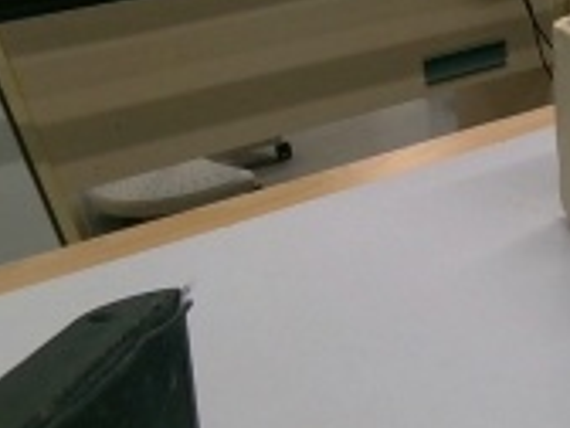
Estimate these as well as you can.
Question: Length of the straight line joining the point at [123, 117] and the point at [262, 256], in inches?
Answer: 43.6 inches

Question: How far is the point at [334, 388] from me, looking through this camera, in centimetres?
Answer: 30.4 centimetres

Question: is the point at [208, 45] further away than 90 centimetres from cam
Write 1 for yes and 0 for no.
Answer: 1

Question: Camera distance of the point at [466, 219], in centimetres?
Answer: 41.9 centimetres

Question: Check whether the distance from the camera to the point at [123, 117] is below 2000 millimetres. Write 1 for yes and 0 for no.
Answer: 1

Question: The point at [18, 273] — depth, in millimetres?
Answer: 539 millimetres

